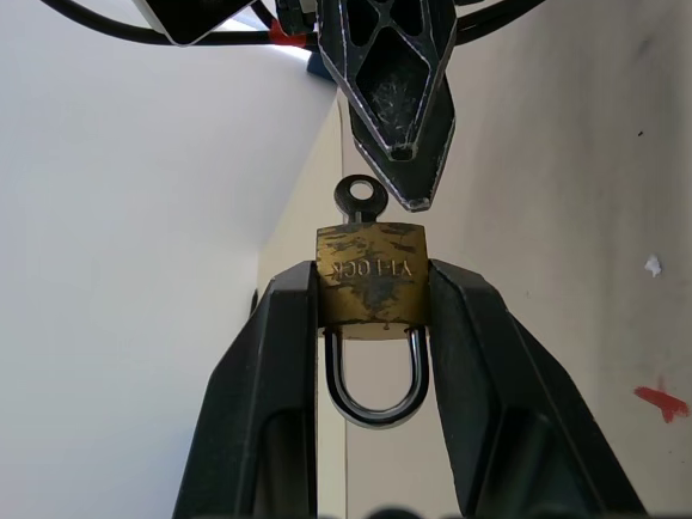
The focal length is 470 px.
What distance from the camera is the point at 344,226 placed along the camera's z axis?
0.10 m

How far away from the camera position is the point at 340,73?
91 mm

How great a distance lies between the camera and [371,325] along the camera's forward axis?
92mm

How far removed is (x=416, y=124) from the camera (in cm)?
9.3

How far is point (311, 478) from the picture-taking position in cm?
6.7

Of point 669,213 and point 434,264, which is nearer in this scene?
point 434,264

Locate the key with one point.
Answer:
(362, 197)

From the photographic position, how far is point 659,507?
14.0 cm

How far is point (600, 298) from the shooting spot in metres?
0.18

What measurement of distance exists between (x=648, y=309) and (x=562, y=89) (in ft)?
0.40

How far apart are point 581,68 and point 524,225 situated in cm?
7.8

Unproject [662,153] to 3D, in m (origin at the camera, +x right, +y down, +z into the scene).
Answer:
(0.114, -0.038, 0.170)

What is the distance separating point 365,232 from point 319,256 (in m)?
0.01

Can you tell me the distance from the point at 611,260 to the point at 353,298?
13.1cm

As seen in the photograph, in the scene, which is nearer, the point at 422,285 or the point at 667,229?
the point at 422,285

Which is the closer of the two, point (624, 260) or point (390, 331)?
point (390, 331)

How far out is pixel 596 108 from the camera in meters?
0.21

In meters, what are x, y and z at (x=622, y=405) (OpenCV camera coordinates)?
(0.093, 0.049, 0.160)
